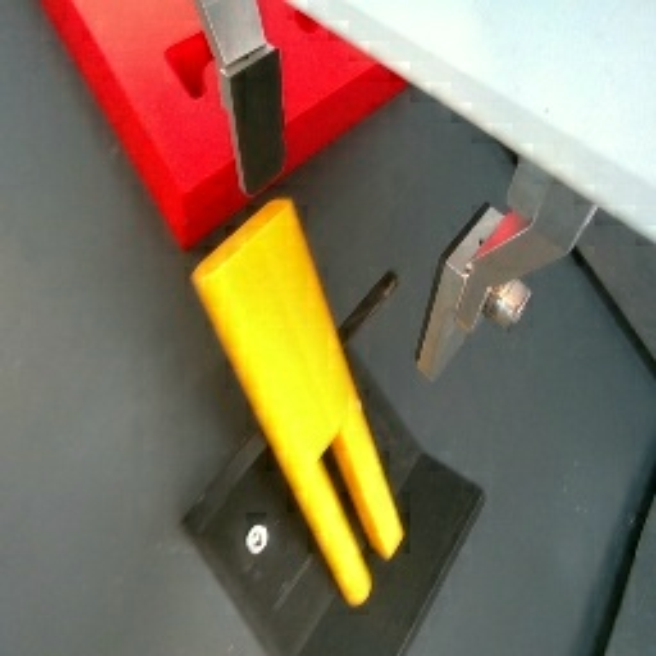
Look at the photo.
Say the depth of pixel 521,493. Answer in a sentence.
The camera is 26.9 cm from pixel 521,493.
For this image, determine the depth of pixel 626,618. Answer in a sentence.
The camera is 25.6 cm from pixel 626,618.
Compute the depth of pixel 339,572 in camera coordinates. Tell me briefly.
Roughly 19.2 cm.
